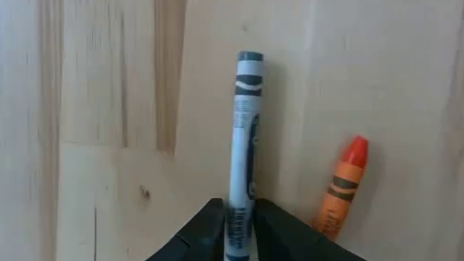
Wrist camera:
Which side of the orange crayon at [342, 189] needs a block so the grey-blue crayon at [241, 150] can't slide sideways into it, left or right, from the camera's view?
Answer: left
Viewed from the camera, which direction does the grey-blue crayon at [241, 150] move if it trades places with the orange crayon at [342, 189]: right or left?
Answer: right
